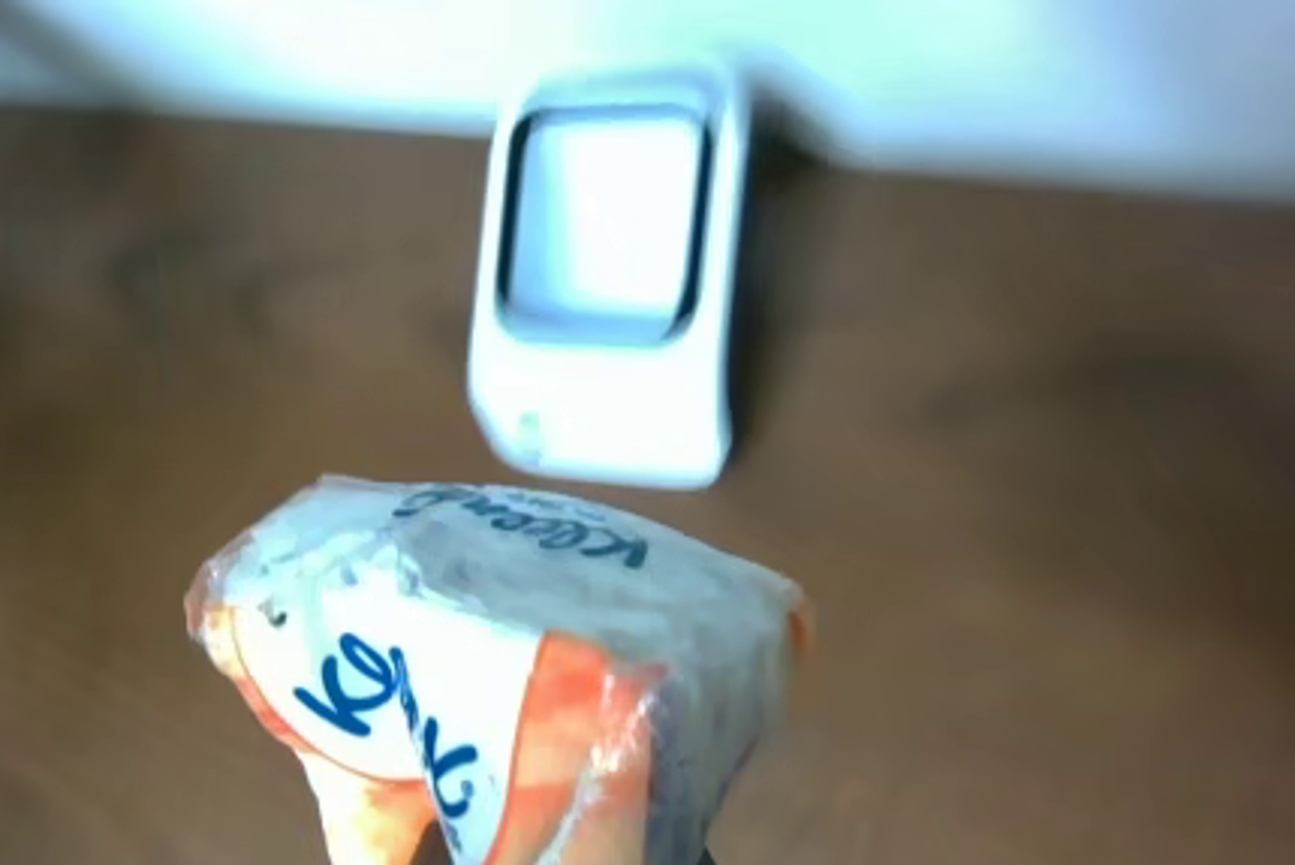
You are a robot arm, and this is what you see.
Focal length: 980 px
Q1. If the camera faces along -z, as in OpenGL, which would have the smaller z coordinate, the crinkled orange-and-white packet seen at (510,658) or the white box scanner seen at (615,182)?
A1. The white box scanner

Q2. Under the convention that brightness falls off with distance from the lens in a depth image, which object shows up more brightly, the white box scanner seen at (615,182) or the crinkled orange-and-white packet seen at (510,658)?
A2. The crinkled orange-and-white packet

